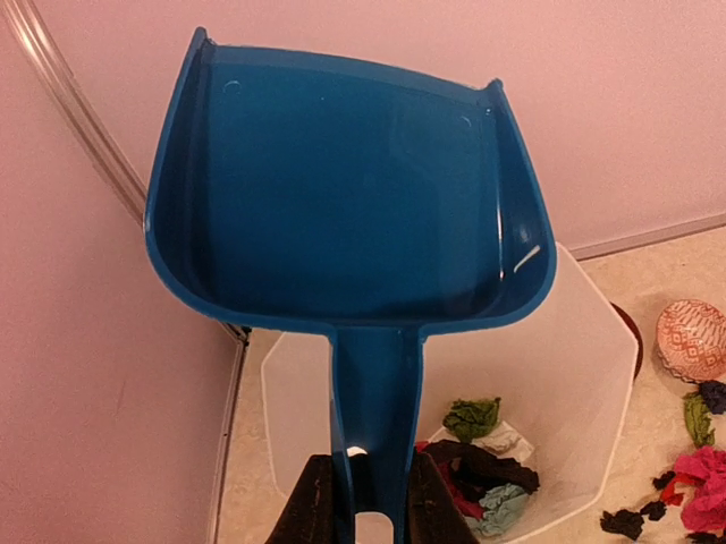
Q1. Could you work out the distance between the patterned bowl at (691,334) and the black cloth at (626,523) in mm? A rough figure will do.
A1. 261

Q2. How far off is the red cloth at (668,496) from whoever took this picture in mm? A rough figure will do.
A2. 300

